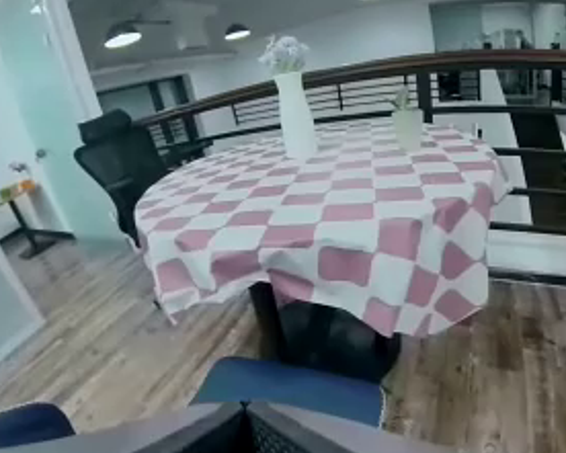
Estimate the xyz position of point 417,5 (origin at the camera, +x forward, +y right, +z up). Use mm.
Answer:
(4680, 2408, 3871)

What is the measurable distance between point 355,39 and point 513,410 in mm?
6016

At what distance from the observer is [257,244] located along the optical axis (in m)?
0.475

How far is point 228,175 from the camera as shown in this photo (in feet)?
2.862

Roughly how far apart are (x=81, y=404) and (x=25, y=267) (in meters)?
2.359

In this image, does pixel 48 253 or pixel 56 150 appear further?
pixel 48 253

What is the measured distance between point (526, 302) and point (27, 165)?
4.078m

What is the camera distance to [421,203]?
0.498m

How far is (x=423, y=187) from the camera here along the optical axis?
1.807ft

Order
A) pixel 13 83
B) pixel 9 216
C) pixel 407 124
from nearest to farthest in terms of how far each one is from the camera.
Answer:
pixel 407 124, pixel 13 83, pixel 9 216

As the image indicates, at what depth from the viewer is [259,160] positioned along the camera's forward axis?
3.099 feet

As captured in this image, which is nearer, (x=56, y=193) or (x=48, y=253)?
(x=56, y=193)

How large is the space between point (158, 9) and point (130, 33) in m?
1.212

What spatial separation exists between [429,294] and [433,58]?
1.134 meters

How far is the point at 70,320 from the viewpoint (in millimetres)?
1628

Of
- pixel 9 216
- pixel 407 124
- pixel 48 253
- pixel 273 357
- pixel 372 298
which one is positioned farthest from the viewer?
pixel 9 216

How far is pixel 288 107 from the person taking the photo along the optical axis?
83.1 cm

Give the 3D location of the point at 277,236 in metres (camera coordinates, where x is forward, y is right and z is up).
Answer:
(0.482, -0.008, -0.016)

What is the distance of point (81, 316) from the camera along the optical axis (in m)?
1.650

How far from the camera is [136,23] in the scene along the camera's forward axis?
3.780m

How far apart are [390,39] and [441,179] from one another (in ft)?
19.092

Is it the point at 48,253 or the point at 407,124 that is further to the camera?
the point at 48,253

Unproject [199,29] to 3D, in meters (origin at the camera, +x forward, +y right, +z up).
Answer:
(4.731, -1.350, 3.401)
